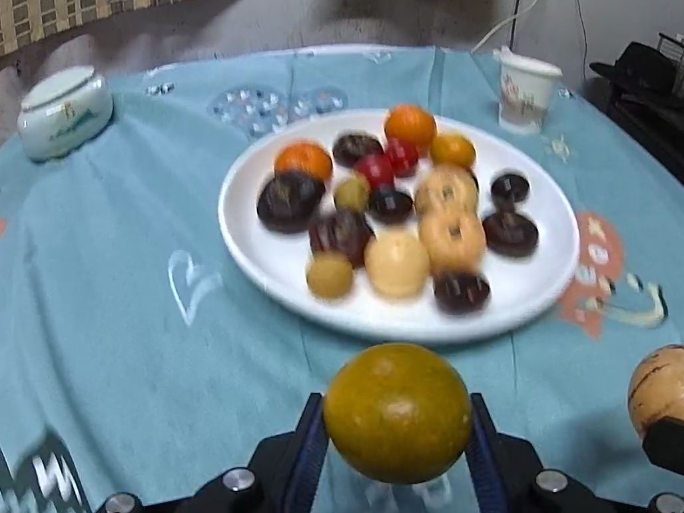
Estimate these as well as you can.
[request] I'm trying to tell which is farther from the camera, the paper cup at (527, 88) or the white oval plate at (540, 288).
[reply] The paper cup.
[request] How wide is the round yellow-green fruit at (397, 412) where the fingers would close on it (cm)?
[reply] 3.8 cm.
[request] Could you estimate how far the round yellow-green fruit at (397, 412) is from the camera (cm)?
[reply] 9.4 cm.
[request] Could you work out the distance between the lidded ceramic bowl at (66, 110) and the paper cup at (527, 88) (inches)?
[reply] 20.5 in.
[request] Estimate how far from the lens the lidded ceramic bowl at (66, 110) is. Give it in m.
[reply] 0.316 m.
